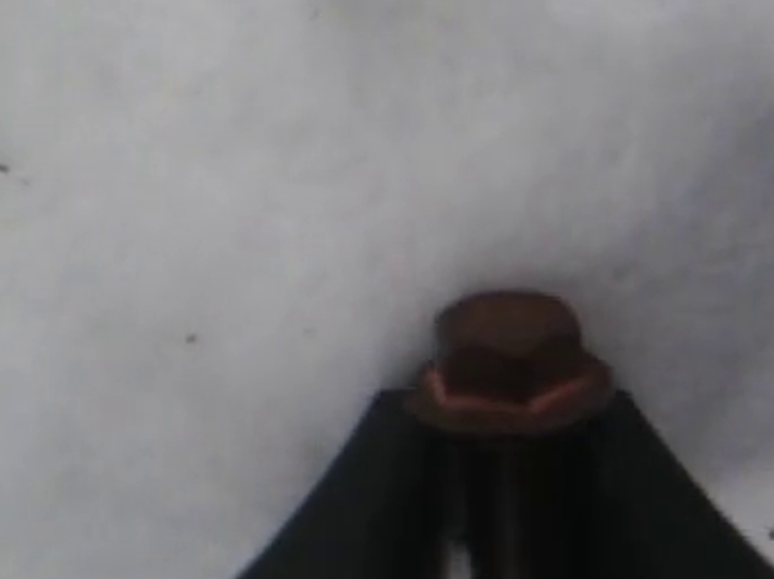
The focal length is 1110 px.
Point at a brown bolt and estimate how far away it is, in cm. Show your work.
Pixel: (512, 372)
Endpoints: (428, 364), (605, 364)
Size in pixels = 605 - 428 = 177 px
Physical size ≈ 1.7 cm
Distance = focal length · physical size / size in pixels = 1110 · 1.7 / 177 = 10.7 cm
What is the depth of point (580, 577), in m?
0.102
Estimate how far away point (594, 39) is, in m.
0.109
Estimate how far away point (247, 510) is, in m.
0.120
